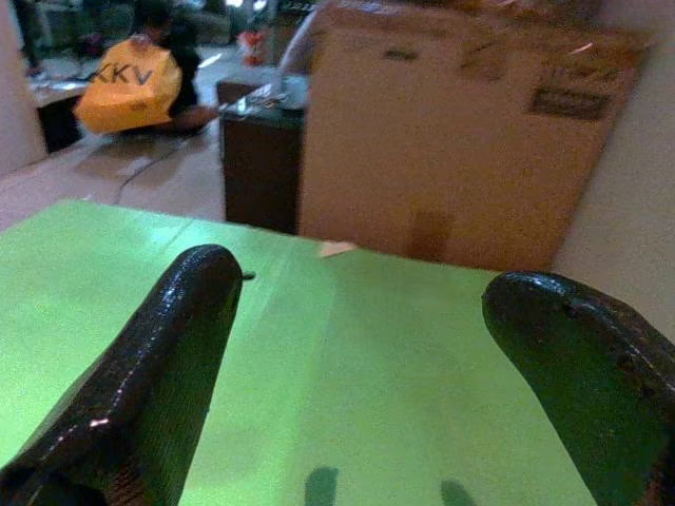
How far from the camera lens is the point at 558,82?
1.374ft

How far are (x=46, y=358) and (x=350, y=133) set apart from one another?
0.347 meters

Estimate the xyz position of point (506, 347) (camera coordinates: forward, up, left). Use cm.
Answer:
(9.9, -2.3, -3.9)

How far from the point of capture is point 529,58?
0.412 metres

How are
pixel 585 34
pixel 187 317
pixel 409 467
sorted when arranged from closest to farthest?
pixel 187 317 < pixel 409 467 < pixel 585 34

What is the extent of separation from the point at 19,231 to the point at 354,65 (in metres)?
0.384

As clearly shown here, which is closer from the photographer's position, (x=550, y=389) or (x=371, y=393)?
(x=550, y=389)

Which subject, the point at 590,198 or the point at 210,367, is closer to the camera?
the point at 210,367

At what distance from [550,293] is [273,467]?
237 millimetres

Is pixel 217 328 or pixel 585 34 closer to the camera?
pixel 217 328

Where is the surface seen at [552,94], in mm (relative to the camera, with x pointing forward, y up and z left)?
(424, 154, -214)

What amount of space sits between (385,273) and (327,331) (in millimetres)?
119

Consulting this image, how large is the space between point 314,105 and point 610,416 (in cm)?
44.3

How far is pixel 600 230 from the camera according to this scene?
1.424ft

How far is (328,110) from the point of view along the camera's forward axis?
0.466 m

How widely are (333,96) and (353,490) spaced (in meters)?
0.368

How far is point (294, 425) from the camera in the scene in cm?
29.3

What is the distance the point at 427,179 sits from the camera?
1.593 ft

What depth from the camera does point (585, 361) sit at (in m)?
0.074

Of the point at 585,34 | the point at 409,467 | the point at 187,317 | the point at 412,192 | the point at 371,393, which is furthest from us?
the point at 412,192

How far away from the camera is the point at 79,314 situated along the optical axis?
1.141ft

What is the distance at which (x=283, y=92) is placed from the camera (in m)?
1.054

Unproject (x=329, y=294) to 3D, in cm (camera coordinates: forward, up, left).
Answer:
(42.2, -4.5, 0.7)
